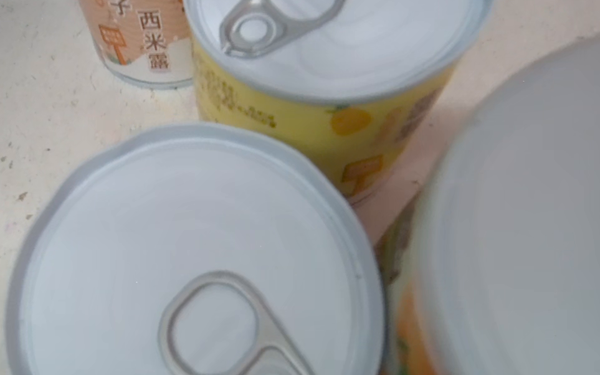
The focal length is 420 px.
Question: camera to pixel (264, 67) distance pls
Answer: 11 cm

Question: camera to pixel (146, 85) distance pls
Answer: 17 cm

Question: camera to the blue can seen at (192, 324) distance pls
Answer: 8 cm

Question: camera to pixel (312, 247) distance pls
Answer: 9 cm

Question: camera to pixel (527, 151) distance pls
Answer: 8 cm

